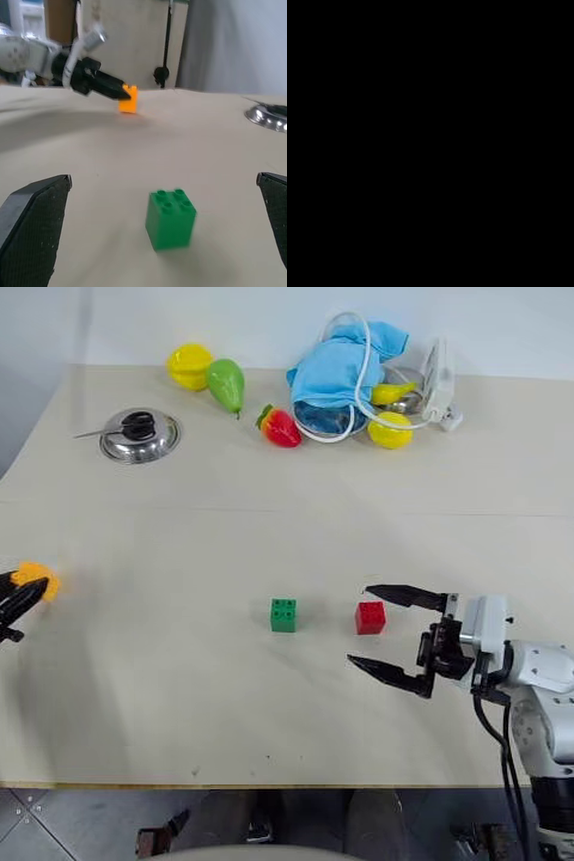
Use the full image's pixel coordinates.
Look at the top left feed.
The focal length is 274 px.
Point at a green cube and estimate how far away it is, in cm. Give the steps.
Position in the image: (171, 218)
Edge pixels: (169, 190), (172, 249)
Span in pixels = √((172 − 169)² + (249 − 190)²) = 59 px
Actual span ≈ 5.0 cm
Depth = focal length × actual span / span in pixels = 274 × 5.0 / 59 = 23.2 cm
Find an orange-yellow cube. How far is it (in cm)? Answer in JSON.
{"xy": [129, 98], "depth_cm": 49.3}
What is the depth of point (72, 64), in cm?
44.8
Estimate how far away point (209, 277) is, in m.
0.212
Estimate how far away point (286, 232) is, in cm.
8.4
